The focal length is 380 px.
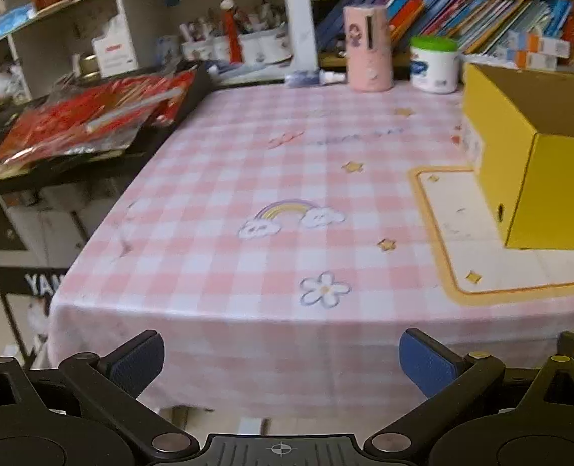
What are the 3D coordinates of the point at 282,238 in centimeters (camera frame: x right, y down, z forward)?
(-0.4, 0.5, 36.3)

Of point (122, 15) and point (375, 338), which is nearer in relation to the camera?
point (375, 338)

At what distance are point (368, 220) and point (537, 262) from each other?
17.5 centimetres

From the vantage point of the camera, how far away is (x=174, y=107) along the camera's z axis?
0.610 metres

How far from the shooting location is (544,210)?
279mm

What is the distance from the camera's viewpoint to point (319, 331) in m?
0.286

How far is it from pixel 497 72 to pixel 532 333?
32.7cm

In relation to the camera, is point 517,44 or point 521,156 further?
point 517,44

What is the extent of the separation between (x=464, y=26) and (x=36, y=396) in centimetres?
92.8

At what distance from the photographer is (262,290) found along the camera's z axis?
1.028 feet

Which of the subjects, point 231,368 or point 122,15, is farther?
point 122,15

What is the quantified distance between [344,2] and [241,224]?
61.6 centimetres

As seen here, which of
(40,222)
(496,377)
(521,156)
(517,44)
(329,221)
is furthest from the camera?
(40,222)

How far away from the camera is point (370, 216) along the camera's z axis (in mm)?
374

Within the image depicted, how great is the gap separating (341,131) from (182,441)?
526 millimetres

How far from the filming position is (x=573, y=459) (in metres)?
0.043

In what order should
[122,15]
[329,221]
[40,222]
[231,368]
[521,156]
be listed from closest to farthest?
1. [521,156]
2. [231,368]
3. [329,221]
4. [122,15]
5. [40,222]

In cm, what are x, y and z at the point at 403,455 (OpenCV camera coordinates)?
(2.1, 3.9, 5.5)

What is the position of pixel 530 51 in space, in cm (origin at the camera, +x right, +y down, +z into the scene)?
(54.8, -41.2, 64.4)

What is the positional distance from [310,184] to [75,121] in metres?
0.500

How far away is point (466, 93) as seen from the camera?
0.423 m

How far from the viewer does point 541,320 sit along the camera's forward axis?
0.254m

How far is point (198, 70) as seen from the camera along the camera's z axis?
2.412ft
